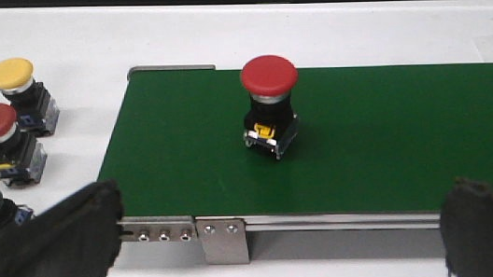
<question>Should someone who says the yellow button @ (10, 73) appears right of the gripper in the wrist camera view be corrected?</question>
<answer>yes</answer>
<question>If I'm facing the camera, should I look to my left or right of the red button @ (270, 76) to find the yellow button @ (10, 73)?</question>
<answer>right</answer>
